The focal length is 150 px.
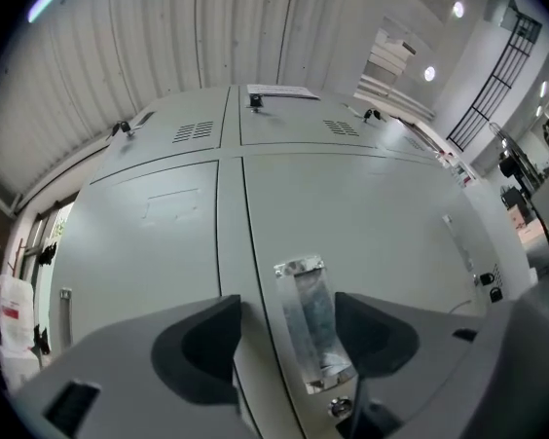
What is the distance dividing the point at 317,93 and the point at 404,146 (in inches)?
13.54

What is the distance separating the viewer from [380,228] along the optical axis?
14.1cm

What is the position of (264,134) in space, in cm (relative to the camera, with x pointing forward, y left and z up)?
(22.3, 1.9, 13.8)

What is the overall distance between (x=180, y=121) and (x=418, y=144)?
25.82 inches

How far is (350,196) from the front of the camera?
0.535ft

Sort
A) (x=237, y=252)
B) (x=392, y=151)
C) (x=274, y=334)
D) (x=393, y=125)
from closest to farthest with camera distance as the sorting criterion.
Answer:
(x=274, y=334), (x=237, y=252), (x=392, y=151), (x=393, y=125)

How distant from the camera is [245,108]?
28.6 centimetres

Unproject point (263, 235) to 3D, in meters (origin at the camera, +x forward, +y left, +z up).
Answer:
(0.131, 0.010, -0.014)

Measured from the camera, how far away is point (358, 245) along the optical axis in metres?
0.129

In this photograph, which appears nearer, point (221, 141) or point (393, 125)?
point (221, 141)

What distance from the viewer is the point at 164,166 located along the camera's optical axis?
0.578ft

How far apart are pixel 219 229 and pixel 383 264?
16.2cm

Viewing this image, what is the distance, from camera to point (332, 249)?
126 mm

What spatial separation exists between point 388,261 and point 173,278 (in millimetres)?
201

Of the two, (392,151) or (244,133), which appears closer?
(244,133)

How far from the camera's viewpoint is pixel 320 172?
18.1 cm

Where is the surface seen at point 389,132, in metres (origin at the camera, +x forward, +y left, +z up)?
(0.312, -0.321, 0.254)

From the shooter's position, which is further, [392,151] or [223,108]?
[223,108]

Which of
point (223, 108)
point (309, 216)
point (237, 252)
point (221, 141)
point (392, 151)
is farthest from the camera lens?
point (223, 108)

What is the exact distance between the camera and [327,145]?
220mm

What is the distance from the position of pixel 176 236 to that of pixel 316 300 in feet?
0.443

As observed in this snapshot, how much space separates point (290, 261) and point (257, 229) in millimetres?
42

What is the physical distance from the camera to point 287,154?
0.198 metres
